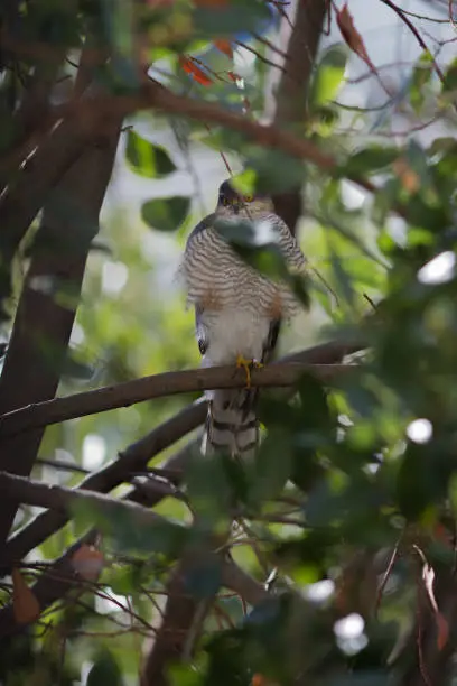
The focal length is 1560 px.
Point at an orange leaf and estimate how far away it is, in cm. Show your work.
Position in the image: (24, 600)
Endpoints: (15, 568), (29, 622)
Size in the image = √((29 − 15)² + (622 − 568)²) = 56 px
True size ≈ 5.0 cm
Distance from the camera = focal length × true size / size in the image = 1560 × 5.0 / 56 = 139.3 cm
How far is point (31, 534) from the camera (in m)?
1.77
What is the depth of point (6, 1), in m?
1.14
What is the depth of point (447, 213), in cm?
110.9
